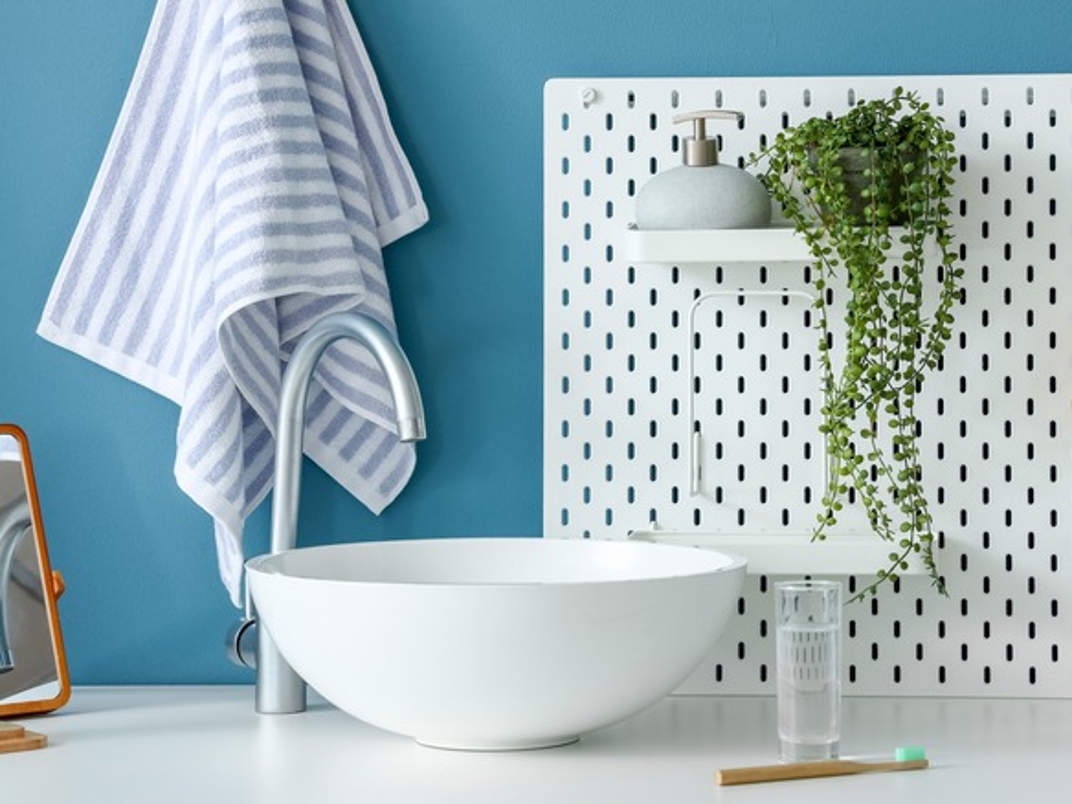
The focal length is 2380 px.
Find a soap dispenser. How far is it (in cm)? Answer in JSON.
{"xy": [703, 188], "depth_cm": 203.5}
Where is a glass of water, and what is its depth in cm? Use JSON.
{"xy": [808, 669], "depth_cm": 186.7}
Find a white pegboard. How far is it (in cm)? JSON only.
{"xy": [999, 379], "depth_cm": 212.4}
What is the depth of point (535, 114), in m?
2.166
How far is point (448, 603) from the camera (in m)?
1.800
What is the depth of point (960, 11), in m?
2.137
